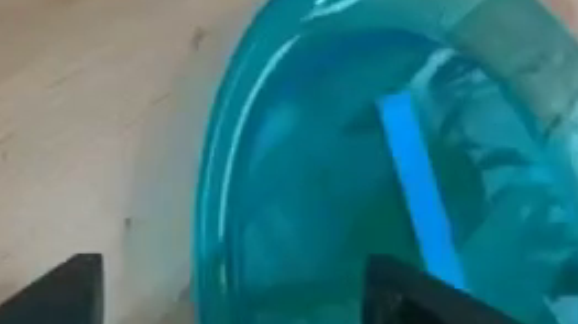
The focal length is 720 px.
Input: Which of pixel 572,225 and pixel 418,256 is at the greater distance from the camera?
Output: pixel 572,225
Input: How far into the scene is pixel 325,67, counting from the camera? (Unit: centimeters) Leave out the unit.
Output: 16.9
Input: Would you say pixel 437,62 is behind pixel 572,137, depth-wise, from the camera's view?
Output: no
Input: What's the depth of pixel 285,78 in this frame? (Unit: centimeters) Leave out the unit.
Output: 16.1
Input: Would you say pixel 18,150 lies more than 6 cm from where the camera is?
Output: yes
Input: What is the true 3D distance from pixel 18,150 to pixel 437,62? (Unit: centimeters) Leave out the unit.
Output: 11.4
